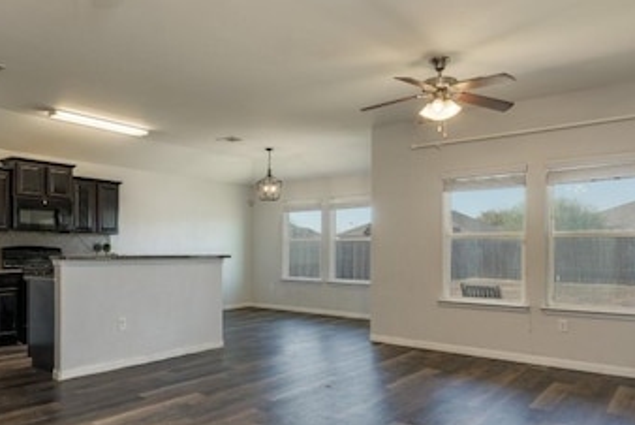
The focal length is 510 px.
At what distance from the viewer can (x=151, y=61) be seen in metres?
4.19

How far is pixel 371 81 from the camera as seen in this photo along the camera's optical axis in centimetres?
486

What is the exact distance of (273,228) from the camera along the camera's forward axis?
33.3ft

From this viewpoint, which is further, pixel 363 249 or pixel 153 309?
pixel 363 249

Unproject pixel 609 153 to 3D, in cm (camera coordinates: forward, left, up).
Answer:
(513, -275, 54)

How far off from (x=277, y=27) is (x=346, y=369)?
3.20 meters

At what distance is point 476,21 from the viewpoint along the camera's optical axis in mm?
3678

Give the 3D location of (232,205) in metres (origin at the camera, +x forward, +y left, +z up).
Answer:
(10.09, 1.76, 0.10)

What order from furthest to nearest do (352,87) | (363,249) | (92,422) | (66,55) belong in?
(363,249), (352,87), (66,55), (92,422)

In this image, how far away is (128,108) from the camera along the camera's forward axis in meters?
5.51

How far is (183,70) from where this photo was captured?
4.43 m

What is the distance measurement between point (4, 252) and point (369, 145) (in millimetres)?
5278

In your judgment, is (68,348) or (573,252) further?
(573,252)

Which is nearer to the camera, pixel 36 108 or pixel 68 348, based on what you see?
pixel 68 348

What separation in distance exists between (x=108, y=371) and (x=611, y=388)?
455cm

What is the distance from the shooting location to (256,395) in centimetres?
399

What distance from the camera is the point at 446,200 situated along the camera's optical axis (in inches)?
240

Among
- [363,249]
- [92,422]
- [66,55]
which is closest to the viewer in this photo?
[92,422]

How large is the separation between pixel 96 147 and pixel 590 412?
665 centimetres

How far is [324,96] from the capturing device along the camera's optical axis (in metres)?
5.27

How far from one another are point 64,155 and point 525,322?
253 inches

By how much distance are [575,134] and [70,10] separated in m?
4.67

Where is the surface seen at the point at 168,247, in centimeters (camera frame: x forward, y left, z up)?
(876, 269, -64)
